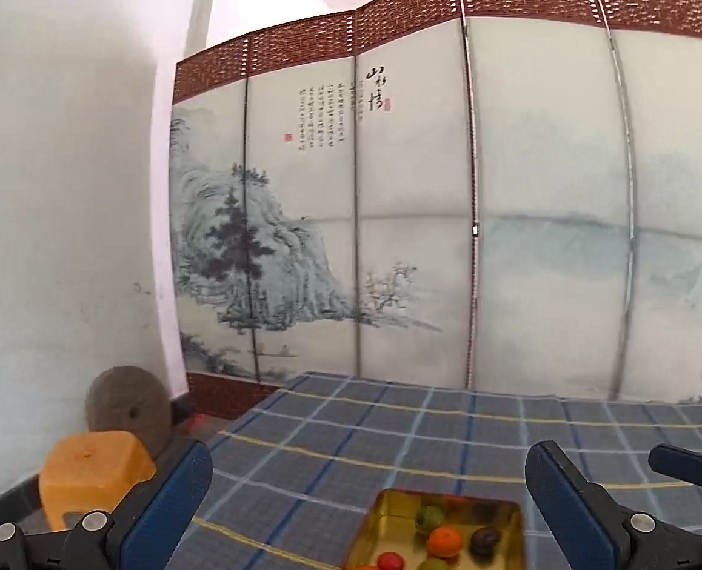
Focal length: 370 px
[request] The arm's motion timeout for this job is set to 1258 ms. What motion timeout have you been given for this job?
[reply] The motion timeout is 1258 ms.
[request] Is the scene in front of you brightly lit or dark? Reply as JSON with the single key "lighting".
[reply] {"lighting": "brightly lit"}
[request] What's the z-distance of the spot at pixel (x=587, y=49) from the camera? Round it.
[reply] approx. 32 in
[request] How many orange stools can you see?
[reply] I can see one orange stool.
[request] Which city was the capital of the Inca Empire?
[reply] Cusco
[request] Determine the distance from the orange plastic stool at (x=91, y=466) to the painted folding screen at (x=487, y=195). Round it.
[reply] approx. 52 in
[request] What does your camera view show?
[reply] It shows a table with a plaid cloth and a gold tray of fruit-like items, with a painted folding screen behind it and an orange stool to the left.
[request] How far from the camera would you say the orange plastic stool at (x=91, y=466) is? Round it.
[reply] approx. 27 in
